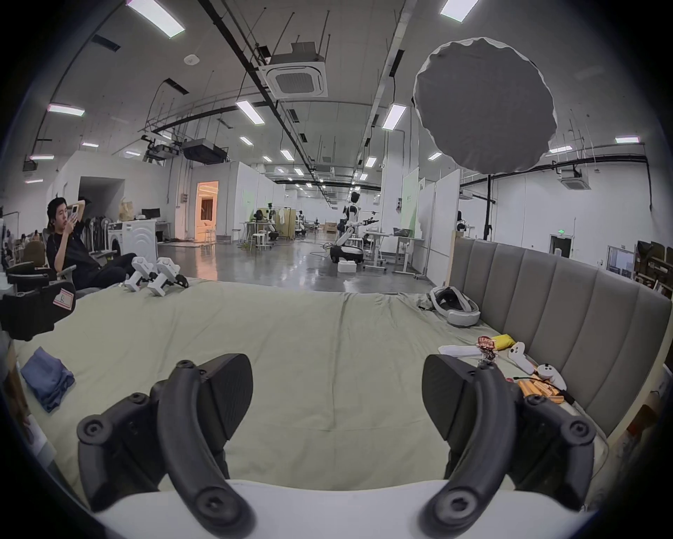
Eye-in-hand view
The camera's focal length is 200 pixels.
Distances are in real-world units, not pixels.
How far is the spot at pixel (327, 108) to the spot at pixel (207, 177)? 4.87 metres
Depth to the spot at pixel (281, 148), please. 6.40 metres
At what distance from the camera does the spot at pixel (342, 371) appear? 0.45 metres
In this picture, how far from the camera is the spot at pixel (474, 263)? 0.81 metres
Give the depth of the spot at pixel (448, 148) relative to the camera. 0.91 metres
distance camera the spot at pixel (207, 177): 5.84 metres
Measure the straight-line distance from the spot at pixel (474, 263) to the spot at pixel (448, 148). 0.69 metres
